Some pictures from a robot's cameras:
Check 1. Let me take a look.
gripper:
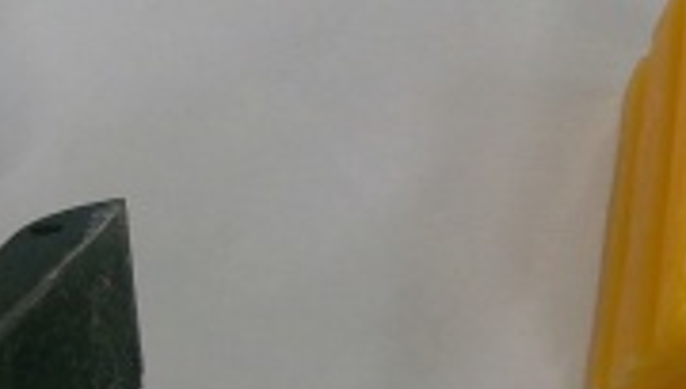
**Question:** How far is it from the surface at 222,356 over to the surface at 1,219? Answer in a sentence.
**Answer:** The estimated distance from the surface at 1,219 to the surface at 222,356 is 3.0 inches.

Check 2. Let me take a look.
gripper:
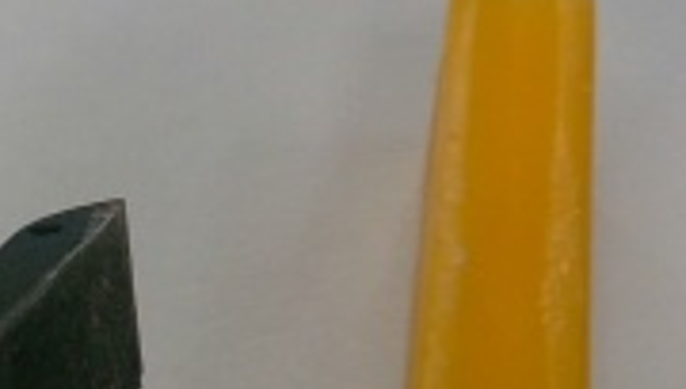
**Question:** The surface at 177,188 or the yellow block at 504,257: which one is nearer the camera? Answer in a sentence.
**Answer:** Of the surface at 177,188 and the yellow block at 504,257, the shallower in depth is the yellow block at 504,257.

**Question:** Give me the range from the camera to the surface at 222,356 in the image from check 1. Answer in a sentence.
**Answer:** The distance between the lens and the surface at 222,356 in the image from check 1 is 8.4 inches.

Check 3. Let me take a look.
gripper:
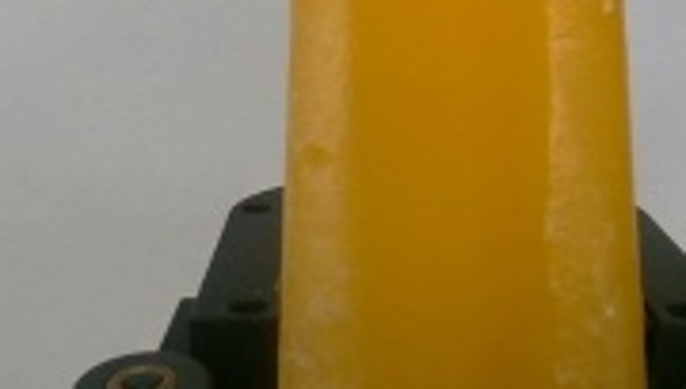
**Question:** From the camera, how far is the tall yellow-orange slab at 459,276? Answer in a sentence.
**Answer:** The camera is separated from the tall yellow-orange slab at 459,276 by 2.9 inches.

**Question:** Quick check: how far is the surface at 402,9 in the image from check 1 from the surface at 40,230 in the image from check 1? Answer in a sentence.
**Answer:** The segment joining the surface at 402,9 in the image from check 1 and the surface at 40,230 in the image from check 1 has a length of 7.5 inches.

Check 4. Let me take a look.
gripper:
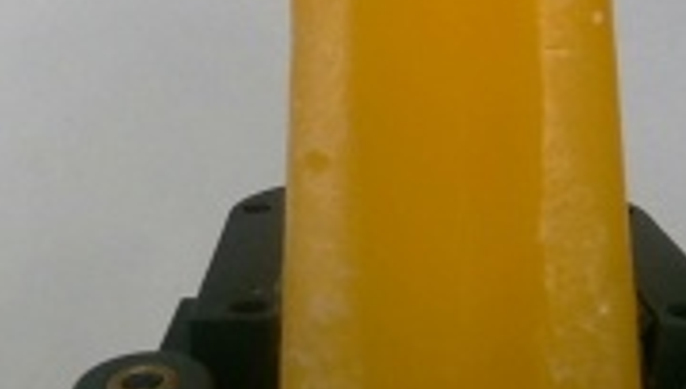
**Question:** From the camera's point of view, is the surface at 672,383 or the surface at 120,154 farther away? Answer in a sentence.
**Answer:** Between the surface at 120,154 and the surface at 672,383, the object deeper in the scene is the surface at 120,154.

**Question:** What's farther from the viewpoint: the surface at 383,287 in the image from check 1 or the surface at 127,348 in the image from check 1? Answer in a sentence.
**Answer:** Out of the surface at 383,287 in the image from check 1 and the surface at 127,348 in the image from check 1, the one further from the camera is the surface at 383,287 in the image from check 1.

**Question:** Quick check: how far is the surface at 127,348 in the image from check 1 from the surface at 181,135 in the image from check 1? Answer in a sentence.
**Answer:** Going straight from the surface at 127,348 in the image from check 1 to the surface at 181,135 in the image from check 1 covers 6.0 inches.

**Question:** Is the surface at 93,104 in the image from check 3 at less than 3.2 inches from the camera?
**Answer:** no

